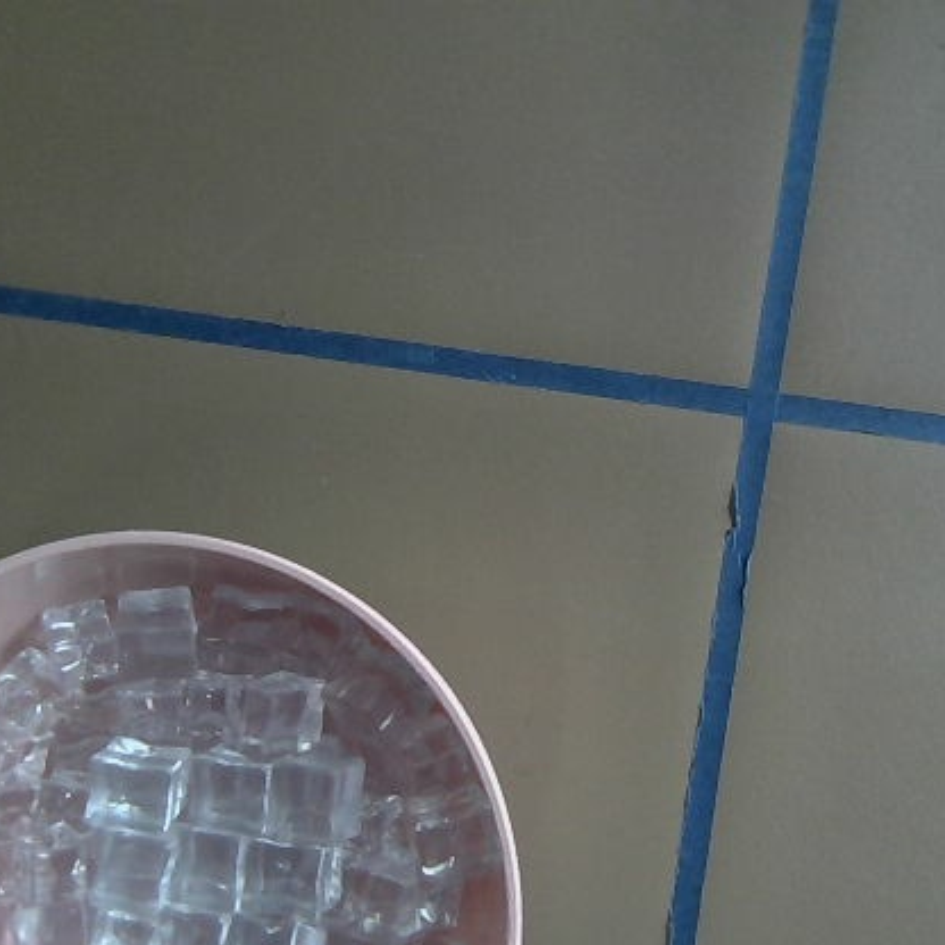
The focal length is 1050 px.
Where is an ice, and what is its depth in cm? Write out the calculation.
Position in the image: (137, 778)
Edges: (90, 778), (185, 790)
Size in pixels = √((185 − 90)² + (790 − 778)²) = 96 px
Real size ≈ 2.9 cm
Distance = focal length × real size ÷ size in pixels = 1050 × 2.9 ÷ 96 = 31.7 cm
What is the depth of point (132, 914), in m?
0.316
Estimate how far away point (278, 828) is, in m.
0.315
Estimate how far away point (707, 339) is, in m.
0.368
